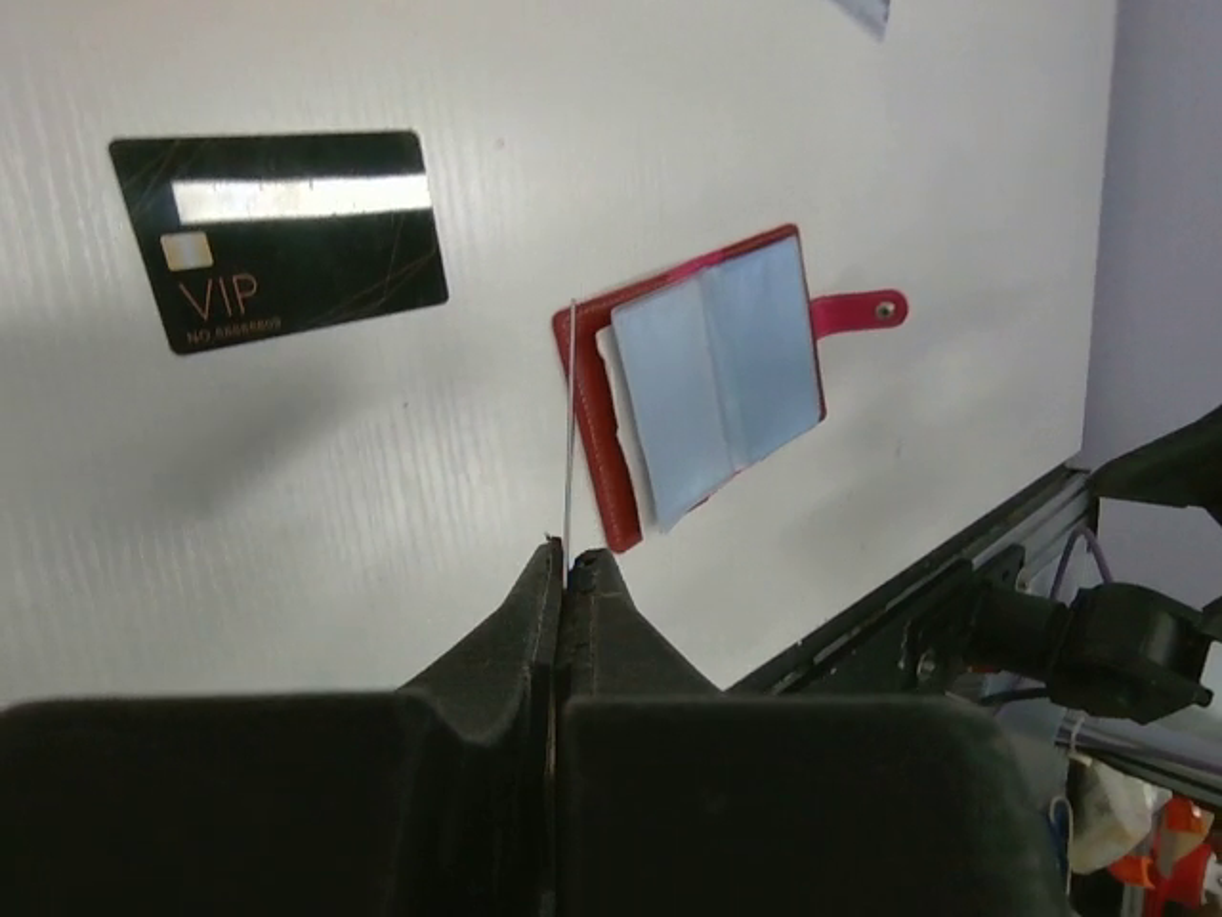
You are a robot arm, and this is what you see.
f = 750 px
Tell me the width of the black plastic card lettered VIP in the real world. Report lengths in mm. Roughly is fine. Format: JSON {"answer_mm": 53}
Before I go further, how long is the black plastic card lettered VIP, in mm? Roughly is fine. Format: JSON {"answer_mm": 84}
